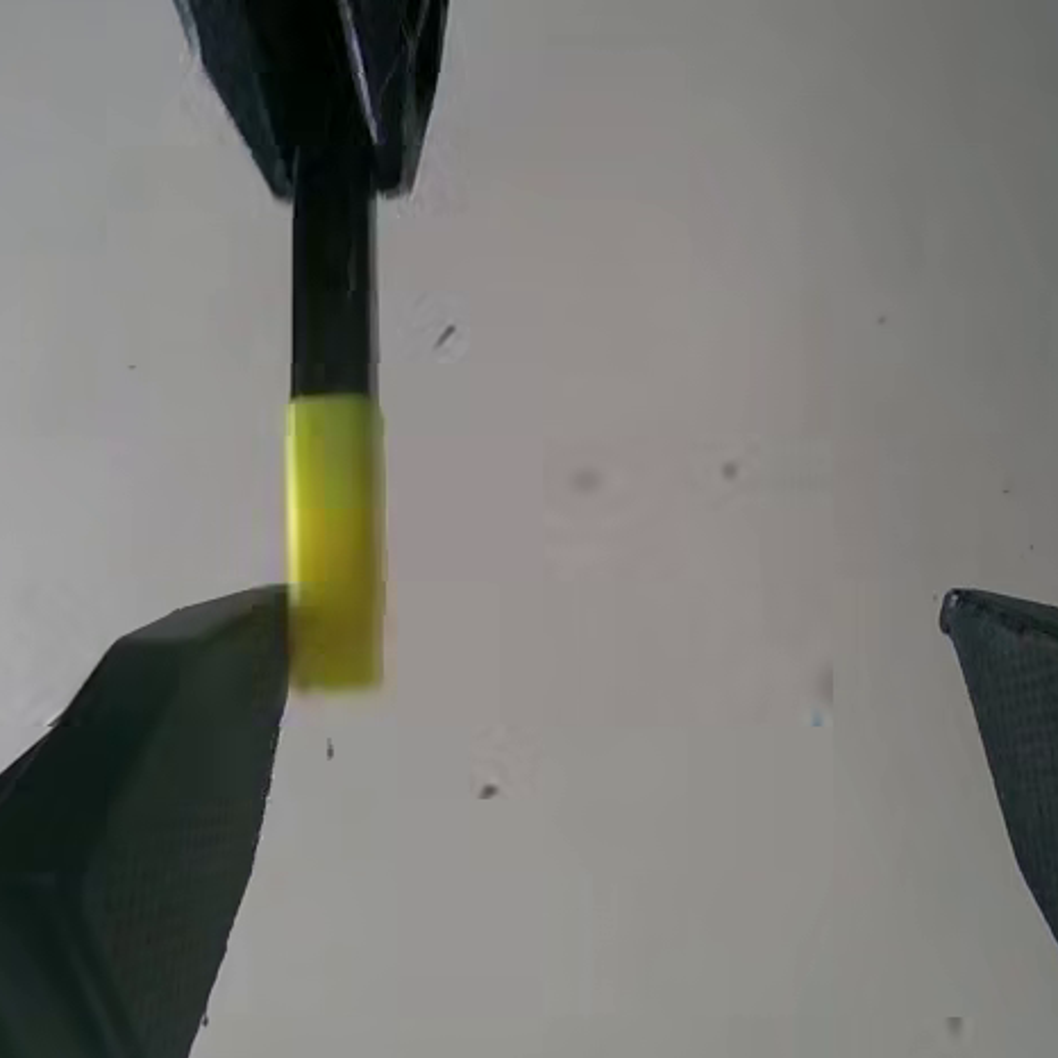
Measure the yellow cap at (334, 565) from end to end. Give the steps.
Actual span: about 3.3 cm
Opposite edges: (334, 396), (334, 689)
Span in pixels = 689 - 396 = 293 px
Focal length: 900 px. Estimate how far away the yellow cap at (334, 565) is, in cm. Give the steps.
Depth = focal length * actual span / span in pixels = 900 * 3.3 / 293 = 10.1 cm
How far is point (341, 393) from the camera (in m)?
0.102
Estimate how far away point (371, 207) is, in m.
0.101
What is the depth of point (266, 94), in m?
0.094
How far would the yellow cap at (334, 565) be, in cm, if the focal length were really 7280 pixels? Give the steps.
Depth = focal length * actual span / span in pixels = 7280 * 3.3 / 293 = 82.0 cm
